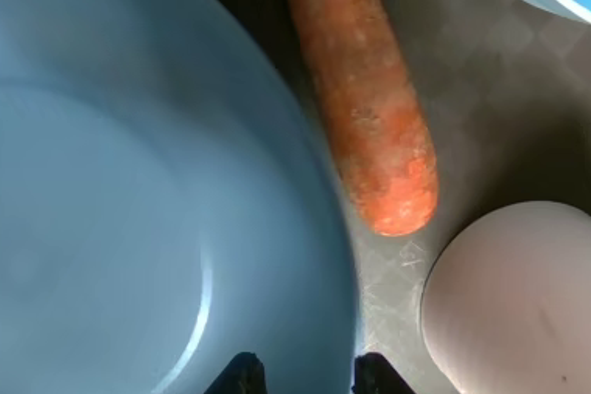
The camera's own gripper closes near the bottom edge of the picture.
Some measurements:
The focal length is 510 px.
For this frame, decide whether the end effector is aligned with the carrot located at (367, 100) to within 3 cm. True or false?
False

Approach-axis distance from fingertips to the carrot located at (367, 100), please. Use centimeters. Roughly is fine.
6

